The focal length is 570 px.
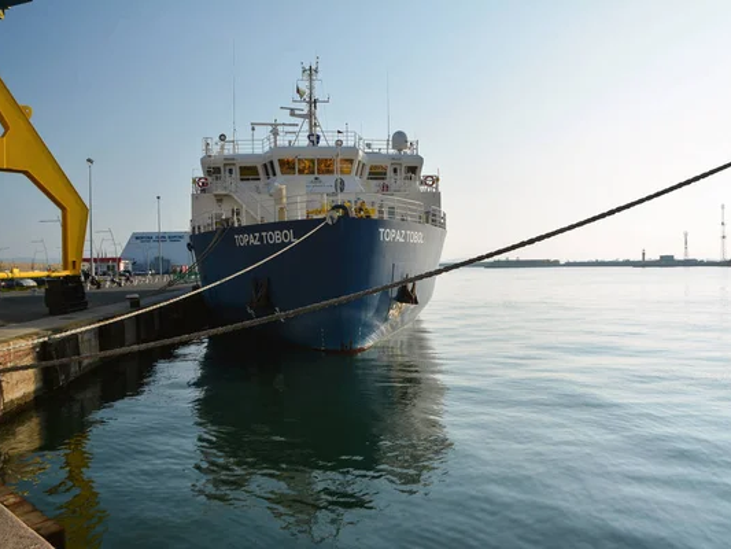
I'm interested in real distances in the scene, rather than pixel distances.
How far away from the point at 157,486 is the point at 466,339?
14821mm

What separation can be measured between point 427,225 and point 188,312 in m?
12.0

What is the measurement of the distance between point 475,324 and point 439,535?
2057 centimetres

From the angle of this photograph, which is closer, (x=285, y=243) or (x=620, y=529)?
(x=620, y=529)

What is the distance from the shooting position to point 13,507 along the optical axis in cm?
449

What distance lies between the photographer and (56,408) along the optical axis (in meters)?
10.2

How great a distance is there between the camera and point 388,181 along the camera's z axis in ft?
71.2

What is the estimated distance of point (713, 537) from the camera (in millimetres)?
5392

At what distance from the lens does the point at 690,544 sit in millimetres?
5261

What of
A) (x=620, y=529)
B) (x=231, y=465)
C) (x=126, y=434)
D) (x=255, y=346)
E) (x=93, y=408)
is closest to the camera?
(x=620, y=529)

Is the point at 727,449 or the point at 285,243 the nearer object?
the point at 727,449

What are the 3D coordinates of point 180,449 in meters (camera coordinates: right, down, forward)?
(-2.55, 2.40, 7.80)

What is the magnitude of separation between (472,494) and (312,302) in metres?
7.63

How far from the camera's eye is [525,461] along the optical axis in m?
7.27

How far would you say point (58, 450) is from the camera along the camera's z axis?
25.6 feet

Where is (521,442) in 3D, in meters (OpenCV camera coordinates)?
(2.20, 2.37, 8.04)

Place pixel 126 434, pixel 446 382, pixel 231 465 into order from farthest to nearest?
1. pixel 446 382
2. pixel 126 434
3. pixel 231 465

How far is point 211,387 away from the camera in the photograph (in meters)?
12.0

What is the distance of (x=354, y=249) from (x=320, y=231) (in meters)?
0.88

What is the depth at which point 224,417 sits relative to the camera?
9.57m

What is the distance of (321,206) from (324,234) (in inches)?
69.8

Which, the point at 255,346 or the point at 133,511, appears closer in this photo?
the point at 133,511

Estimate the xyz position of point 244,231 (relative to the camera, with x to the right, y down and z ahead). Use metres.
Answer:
(-3.07, -1.10, 14.45)
